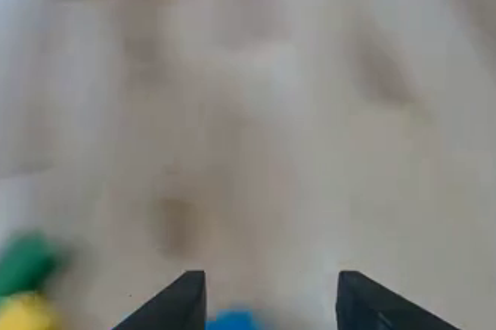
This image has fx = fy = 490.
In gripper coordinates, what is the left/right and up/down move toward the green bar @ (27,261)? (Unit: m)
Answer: 0.101 to the left / 0.040 down
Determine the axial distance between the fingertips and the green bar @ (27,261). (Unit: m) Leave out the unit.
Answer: 0.100
